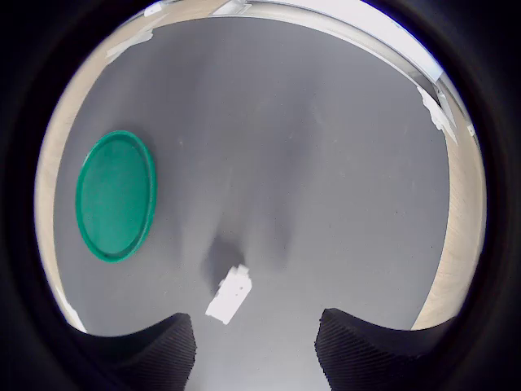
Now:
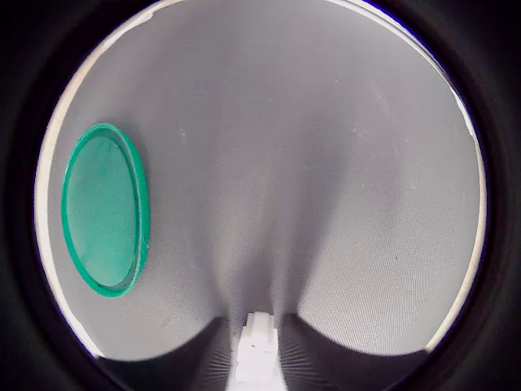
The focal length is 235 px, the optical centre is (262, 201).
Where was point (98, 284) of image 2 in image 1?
[104, 253]
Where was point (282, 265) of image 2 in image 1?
[244, 230]
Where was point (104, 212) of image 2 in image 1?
[119, 195]
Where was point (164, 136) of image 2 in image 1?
[169, 143]
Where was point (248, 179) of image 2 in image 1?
[223, 172]
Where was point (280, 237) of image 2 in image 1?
[243, 210]
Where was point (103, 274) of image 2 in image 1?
[110, 245]
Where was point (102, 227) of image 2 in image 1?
[115, 207]
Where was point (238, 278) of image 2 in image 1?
[215, 239]
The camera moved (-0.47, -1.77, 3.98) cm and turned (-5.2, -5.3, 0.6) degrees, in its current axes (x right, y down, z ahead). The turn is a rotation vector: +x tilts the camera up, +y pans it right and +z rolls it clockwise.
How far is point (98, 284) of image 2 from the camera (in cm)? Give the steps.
Match in image 1: (104, 253)
Lens distortion: too large to triangulate
Estimated depth ~ 7.6 cm
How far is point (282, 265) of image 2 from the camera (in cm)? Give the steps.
Match in image 1: (244, 230)
Lens distortion: small
Without the rotation = (244, 230) rotated by (5.2, 5.3, -0.6) degrees = (266, 209)
Parallax in y = 209 - 265 = -56 px
Pixels from centre = 209 - 201 = 8 px
Depth = (focal length * move down - pixels from centre * move ahead) / parallax = (235 * (-1.77) - 8 * 3.98) / (-56) = (-415.95 - 31.84) / (-56) = -447.79 / (-56) = 8.0 cm
